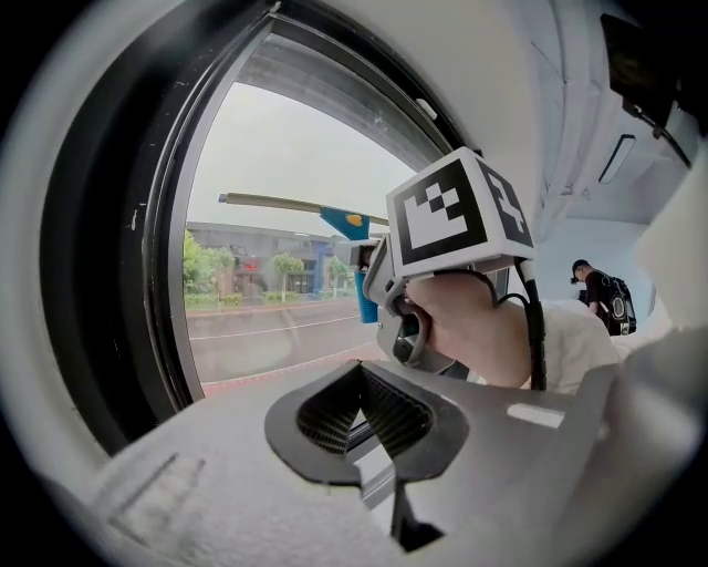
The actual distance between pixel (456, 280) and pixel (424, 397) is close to 0.094 m.
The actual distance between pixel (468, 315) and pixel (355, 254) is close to 0.114 m.
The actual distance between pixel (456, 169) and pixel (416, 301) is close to 0.100 m.
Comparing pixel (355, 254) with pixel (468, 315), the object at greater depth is pixel (355, 254).
